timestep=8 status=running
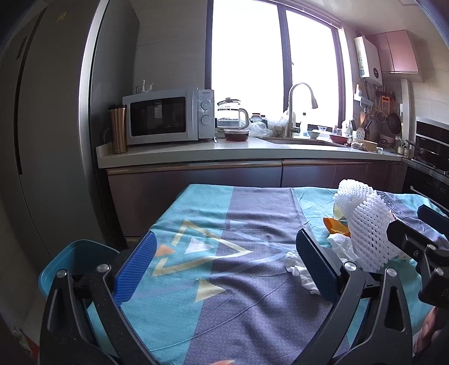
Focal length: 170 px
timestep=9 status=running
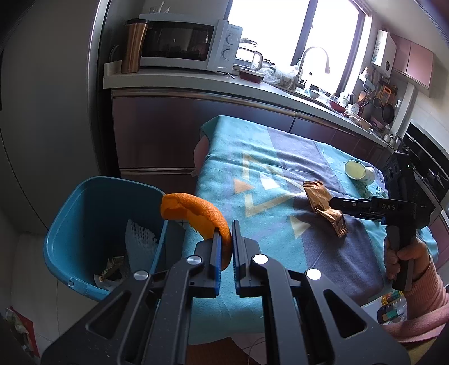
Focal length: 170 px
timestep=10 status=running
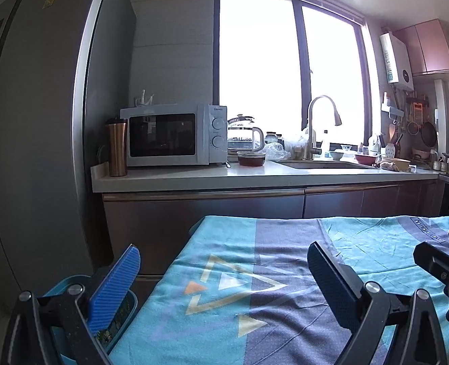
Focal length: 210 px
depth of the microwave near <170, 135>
79.6 cm from the camera.
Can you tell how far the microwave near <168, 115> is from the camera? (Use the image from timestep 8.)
Estimated at 71.5 cm.
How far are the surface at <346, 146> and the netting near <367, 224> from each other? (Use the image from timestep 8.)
I get 101.0 cm.
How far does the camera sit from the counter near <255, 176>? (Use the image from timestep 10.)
It's 68.8 cm away.
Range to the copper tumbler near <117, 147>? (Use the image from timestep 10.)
The camera is 64.1 cm from the copper tumbler near <117, 147>.
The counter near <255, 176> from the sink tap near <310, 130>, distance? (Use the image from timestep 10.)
The distance is about 75.2 cm.
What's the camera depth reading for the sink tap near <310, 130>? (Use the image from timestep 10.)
121.2 cm from the camera.
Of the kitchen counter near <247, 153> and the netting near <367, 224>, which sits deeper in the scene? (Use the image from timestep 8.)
The kitchen counter lies farther out.
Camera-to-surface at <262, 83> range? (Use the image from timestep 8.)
Depth: 121.4 cm.
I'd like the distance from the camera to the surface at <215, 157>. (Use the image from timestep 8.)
Estimated at 63.2 cm.
